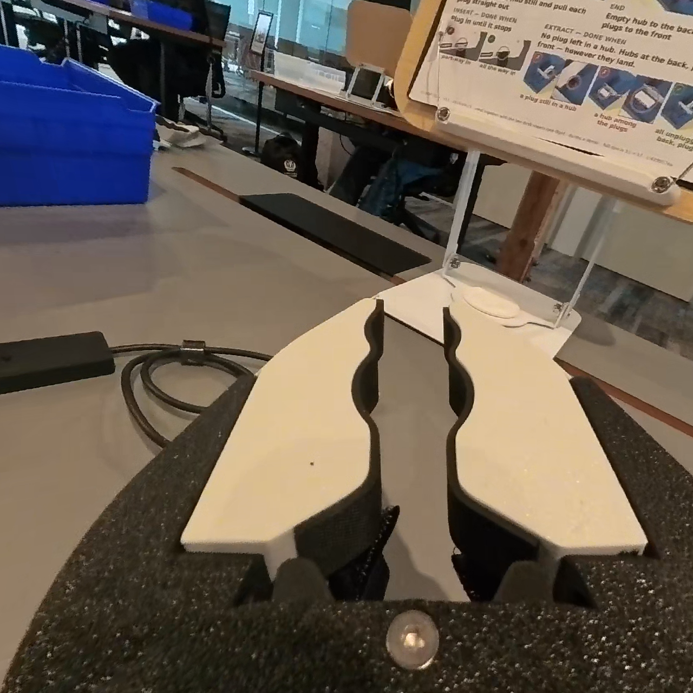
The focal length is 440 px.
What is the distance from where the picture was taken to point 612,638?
45 mm

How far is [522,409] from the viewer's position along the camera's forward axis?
0.266 ft

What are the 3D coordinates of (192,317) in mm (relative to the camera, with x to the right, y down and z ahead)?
(-108, -21, 338)

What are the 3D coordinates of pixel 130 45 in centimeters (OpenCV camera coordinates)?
(-145.0, -208.2, 326.0)

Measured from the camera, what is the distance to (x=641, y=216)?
3034mm

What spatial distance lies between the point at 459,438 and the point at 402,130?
1.843m

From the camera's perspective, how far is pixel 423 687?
44 mm

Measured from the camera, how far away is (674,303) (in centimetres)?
292.2

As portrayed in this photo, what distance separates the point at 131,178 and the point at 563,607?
53.6 centimetres

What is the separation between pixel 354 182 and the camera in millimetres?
2343

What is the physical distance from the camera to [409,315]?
0.392 meters

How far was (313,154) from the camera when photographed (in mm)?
2532

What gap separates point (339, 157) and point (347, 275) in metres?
2.623

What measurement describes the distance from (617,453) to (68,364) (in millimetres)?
269

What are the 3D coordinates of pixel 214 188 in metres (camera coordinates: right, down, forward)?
(-0.167, -0.209, 0.607)

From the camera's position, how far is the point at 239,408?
90 millimetres

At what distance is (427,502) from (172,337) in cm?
19.9
